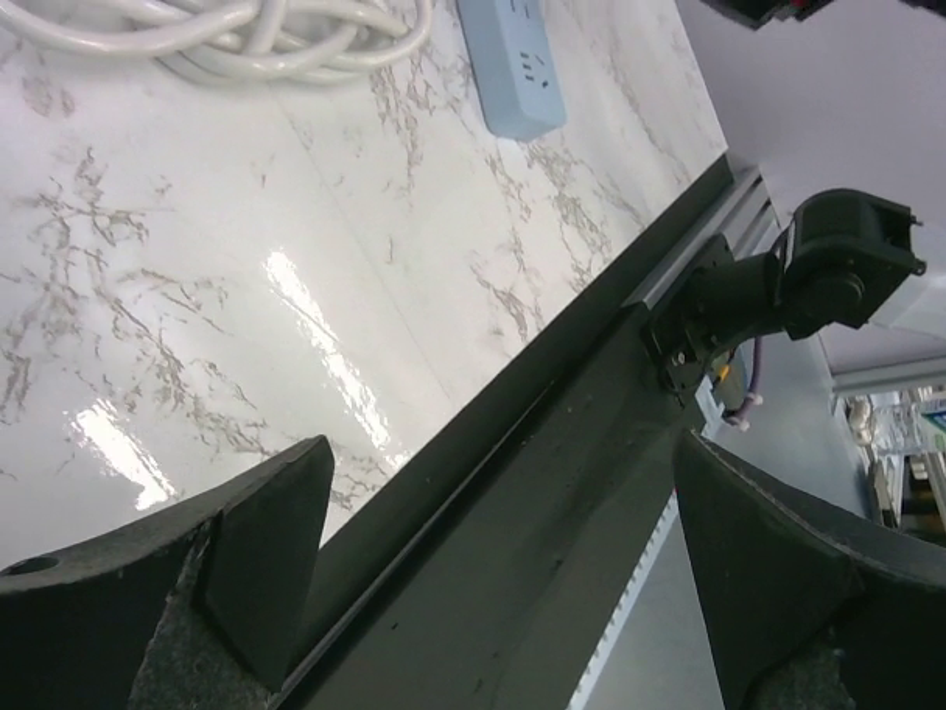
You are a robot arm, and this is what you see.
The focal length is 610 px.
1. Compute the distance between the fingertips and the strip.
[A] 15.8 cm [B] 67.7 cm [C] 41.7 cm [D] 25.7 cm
[D]
